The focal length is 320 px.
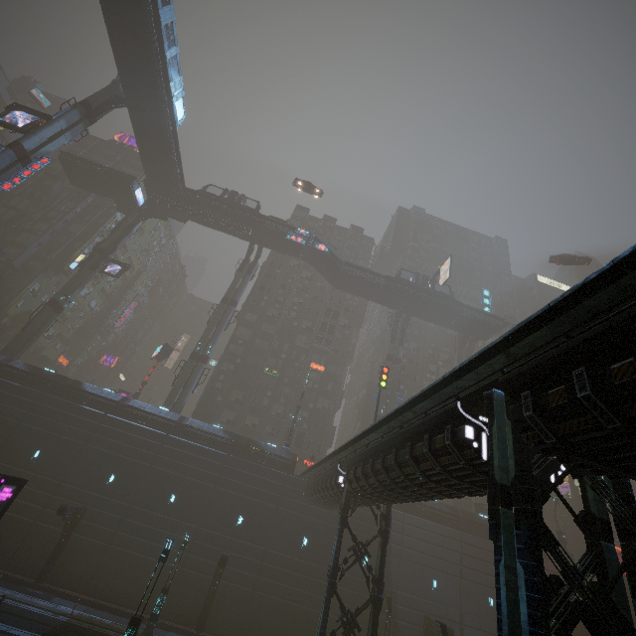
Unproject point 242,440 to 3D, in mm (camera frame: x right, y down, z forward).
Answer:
(-7535, 12326, 31938)

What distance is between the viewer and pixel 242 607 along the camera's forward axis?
25.0m

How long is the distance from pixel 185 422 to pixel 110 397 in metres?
7.66

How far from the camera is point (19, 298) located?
45.2 meters

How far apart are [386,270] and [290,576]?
196ft

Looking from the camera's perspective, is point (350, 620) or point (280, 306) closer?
point (350, 620)

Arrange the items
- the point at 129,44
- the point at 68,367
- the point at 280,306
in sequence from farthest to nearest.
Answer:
the point at 68,367 → the point at 280,306 → the point at 129,44

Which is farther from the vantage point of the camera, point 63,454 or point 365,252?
point 365,252

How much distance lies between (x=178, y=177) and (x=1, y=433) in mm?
33956

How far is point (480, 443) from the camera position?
9.00m

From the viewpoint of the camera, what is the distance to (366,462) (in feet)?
54.1

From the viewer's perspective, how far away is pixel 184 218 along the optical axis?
47.5m

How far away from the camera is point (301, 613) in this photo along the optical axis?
25406 mm

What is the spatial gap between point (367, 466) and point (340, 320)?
39324mm

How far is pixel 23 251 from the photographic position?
1861 inches

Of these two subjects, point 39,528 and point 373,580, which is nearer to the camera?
point 373,580

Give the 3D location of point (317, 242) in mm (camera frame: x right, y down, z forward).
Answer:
(-69, -10484, 44438)

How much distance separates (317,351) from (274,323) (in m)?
8.61

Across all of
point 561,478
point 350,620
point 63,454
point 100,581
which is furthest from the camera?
point 63,454

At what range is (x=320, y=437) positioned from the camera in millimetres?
44000

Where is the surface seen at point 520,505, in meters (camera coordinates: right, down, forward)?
(4.34, 4.02, 6.83)

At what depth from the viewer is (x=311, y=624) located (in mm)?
25359

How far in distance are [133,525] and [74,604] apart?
212 inches
